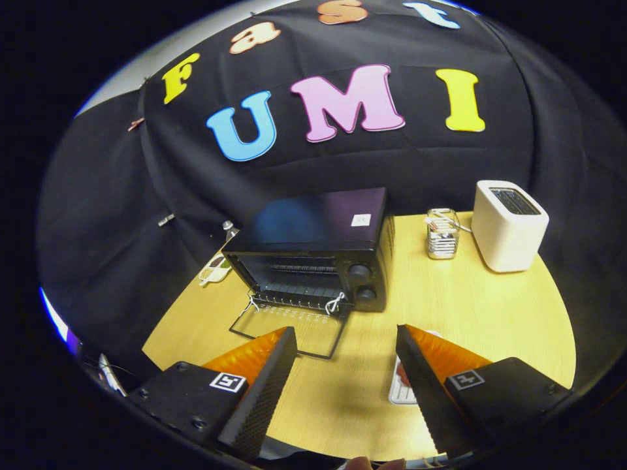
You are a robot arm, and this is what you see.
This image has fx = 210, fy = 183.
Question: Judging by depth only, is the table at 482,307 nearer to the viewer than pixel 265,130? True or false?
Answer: true

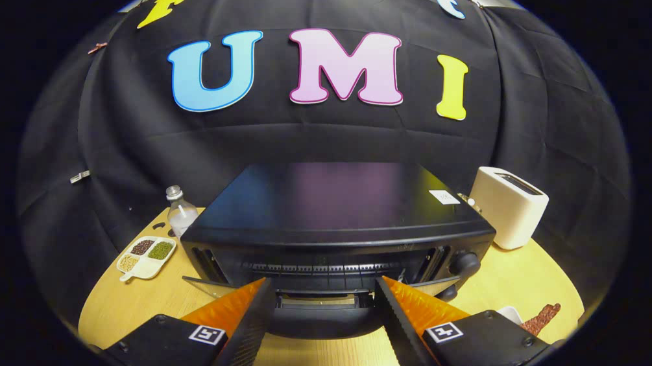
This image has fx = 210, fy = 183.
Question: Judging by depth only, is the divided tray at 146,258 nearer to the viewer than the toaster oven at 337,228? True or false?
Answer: false

